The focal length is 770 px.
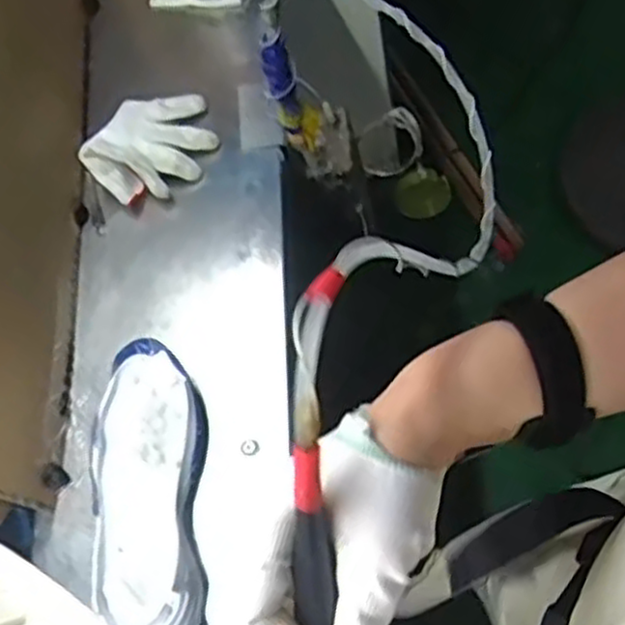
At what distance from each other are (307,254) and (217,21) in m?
0.347

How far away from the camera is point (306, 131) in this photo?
34.37 inches

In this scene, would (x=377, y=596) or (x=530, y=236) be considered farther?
(x=530, y=236)

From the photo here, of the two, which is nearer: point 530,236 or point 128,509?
point 128,509

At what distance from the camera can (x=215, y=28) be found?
3.388 feet

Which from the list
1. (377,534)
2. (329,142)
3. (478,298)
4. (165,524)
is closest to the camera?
(377,534)

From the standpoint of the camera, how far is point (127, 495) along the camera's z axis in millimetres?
695

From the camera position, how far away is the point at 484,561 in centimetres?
48.1

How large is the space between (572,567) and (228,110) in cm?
69.6

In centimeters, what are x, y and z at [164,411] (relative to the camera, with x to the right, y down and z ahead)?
(-13.6, 9.4, 73.3)

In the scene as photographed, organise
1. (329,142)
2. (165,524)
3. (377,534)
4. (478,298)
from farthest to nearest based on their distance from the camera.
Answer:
(478,298) > (329,142) > (165,524) > (377,534)

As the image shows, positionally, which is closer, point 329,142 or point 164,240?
point 164,240

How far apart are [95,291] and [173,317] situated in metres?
0.087

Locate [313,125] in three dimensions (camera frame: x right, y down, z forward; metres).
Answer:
(0.004, -0.203, 0.873)

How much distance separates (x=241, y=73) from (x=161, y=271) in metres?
0.266

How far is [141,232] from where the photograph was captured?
2.823 feet

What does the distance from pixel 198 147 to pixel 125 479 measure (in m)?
0.378

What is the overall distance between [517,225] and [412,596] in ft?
3.157

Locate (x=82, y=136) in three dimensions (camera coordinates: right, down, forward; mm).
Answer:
(-253, -193, 923)

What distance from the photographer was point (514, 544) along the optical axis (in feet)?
1.523

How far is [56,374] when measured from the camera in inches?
30.33

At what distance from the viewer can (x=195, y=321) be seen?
0.797m

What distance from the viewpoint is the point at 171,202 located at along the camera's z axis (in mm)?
871
